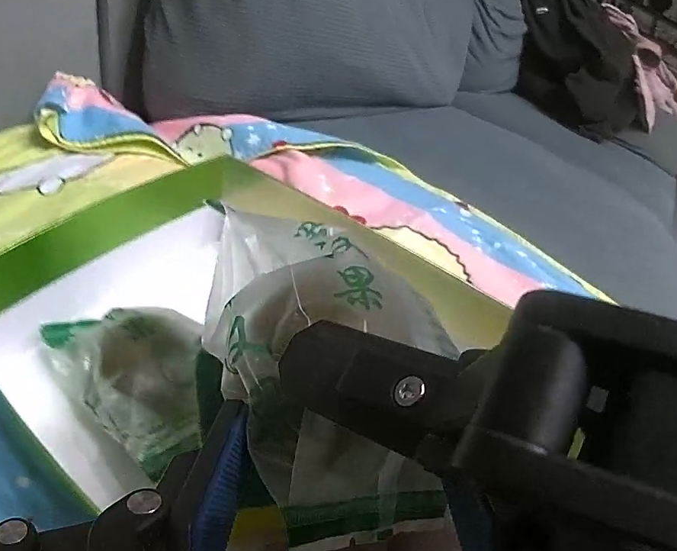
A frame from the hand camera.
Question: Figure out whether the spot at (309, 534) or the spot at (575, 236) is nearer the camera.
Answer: The spot at (309, 534).

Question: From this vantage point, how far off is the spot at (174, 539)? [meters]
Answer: ~0.068 m.

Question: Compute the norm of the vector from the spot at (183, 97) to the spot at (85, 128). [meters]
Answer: ~0.122 m.

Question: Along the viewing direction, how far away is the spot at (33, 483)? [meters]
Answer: ~0.168 m.

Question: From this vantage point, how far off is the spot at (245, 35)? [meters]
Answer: ~0.466 m.

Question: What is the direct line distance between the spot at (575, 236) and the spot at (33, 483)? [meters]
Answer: ~0.598 m.

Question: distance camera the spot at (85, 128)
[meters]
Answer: ~0.416 m.

